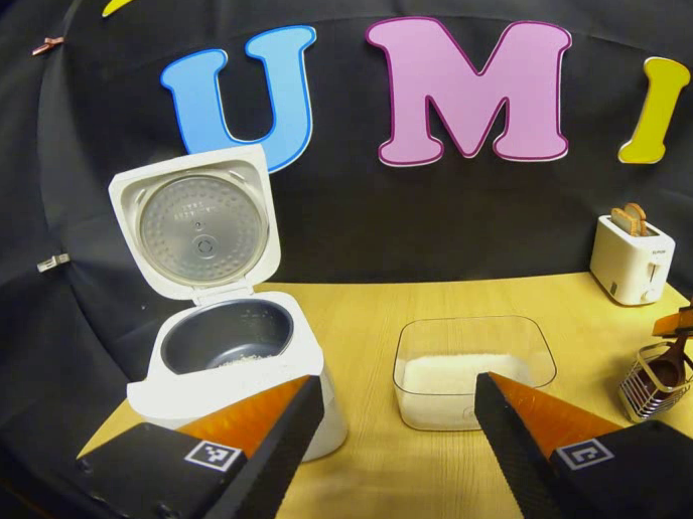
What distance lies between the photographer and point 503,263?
0.663 m

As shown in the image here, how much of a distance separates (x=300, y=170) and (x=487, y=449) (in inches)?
23.62

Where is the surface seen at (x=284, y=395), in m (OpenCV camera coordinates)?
(-0.029, 0.068, 0.130)

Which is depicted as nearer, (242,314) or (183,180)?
(183,180)

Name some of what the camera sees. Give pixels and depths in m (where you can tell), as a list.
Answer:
- wire chopstick holder [655, 389]
- white rice cooker [227, 369]: 0.295 m
- clear rice container [472, 369]
- white toaster [633, 260]: 0.439 m

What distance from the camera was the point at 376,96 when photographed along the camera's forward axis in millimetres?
471

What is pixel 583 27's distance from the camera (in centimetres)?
29.6

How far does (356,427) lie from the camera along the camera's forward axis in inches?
15.87

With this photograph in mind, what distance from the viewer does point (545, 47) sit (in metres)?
0.346

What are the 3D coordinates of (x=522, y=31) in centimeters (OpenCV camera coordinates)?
(26.8, -42.1, 33.9)

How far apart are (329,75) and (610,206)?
65.0cm

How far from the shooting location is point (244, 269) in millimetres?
514

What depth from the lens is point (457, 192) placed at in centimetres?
56.9

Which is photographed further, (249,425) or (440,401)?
(440,401)

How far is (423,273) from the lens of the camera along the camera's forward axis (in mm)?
714

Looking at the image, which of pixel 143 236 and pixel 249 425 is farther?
pixel 143 236

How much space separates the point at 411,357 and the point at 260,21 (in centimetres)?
69.8

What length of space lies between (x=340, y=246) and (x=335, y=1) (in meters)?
0.555
